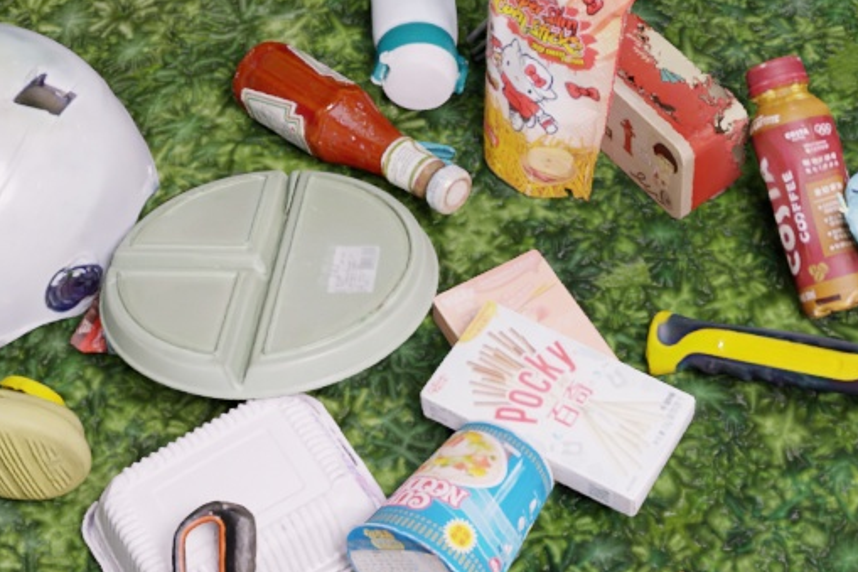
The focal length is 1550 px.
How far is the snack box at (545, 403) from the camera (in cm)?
98.7
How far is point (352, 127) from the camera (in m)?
1.09
